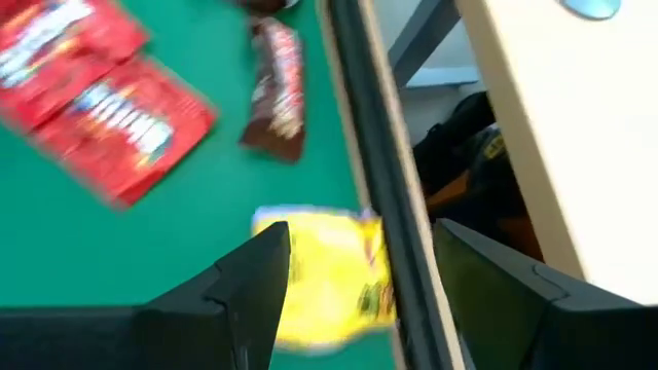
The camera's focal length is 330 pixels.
Prompt: If I wanted my jaws lined up with the black frame rail, how far would I slide sideways? A rough figure will do. Tell me briefly.
Response: Something like 19 mm right.

Prompt: In the wrist camera image, does the gripper need to move up or down to point straight at the yellow packet? Tell me briefly.
Response: Move down in the image.

Prompt: how far ahead along the gripper direction is the black frame rail
A rough figure will do. Tell me briefly.
Response: About 100 mm.

Prompt: What advance is still needed to bring the fingertips level with the yellow packet? A rough figure will do. Tell me briefly.
Response: 53 mm forward.

Prompt: Left/right offset of the yellow packet with respect to the end effector? A rough figure will do. Tell me briefly.
Response: Something like 12 mm left.

